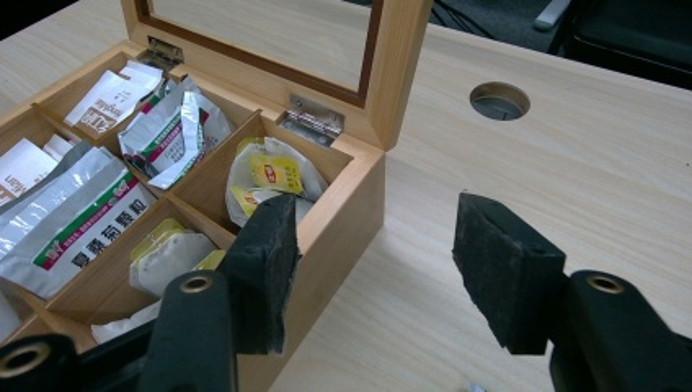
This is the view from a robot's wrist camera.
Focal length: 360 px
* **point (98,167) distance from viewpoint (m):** 0.18
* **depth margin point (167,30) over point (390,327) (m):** 0.04
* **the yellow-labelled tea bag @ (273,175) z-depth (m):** 0.21
